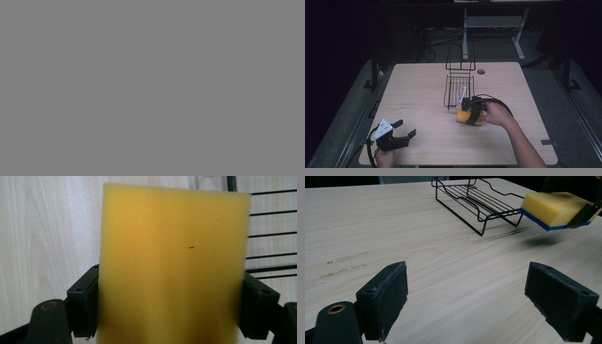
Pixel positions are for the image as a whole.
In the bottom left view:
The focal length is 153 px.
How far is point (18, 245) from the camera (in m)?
0.153
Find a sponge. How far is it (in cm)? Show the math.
Location: (173, 267)
Opposite edges: (99, 263), (243, 270)
Span in the image = sqrt((243 - 99)^2 + (270 - 263)^2) = 144 px
Real span: about 6.2 cm
Distance = focal length * real span / span in the image = 153 * 6.2 / 144 = 6.6 cm
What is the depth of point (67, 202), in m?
0.153
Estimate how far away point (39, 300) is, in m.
0.157
